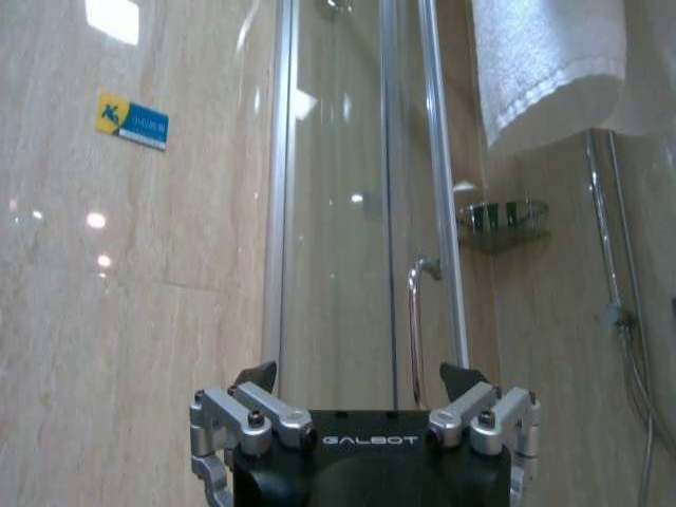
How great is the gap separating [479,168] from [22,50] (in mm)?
1307

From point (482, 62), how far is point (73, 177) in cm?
69.0

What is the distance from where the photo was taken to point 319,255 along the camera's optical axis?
0.735 meters

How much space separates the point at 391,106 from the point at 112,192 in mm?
532

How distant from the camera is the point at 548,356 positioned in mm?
1058

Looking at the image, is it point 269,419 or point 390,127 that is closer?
point 269,419

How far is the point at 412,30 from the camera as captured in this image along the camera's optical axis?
521 millimetres

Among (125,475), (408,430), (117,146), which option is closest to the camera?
(408,430)

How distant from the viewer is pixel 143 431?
0.600 meters

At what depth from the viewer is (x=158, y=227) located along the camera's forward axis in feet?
2.226

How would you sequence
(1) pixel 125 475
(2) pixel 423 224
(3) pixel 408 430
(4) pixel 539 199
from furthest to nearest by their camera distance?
(4) pixel 539 199 → (1) pixel 125 475 → (2) pixel 423 224 → (3) pixel 408 430

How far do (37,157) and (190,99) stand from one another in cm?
28.9

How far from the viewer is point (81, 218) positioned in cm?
61.3

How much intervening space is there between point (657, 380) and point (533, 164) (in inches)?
23.50

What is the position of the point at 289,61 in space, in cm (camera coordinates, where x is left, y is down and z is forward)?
(12.9, -38.4, 89.2)

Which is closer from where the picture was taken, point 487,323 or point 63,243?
point 63,243

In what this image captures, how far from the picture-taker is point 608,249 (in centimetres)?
95.2

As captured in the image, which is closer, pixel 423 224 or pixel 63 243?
pixel 423 224

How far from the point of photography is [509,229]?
3.836ft

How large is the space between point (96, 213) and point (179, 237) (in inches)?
5.57

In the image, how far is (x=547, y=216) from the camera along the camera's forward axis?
112.3cm

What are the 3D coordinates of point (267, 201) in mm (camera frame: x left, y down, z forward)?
(170, -101, 817)

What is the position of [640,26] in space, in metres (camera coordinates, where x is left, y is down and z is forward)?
(-0.301, -0.173, 0.339)
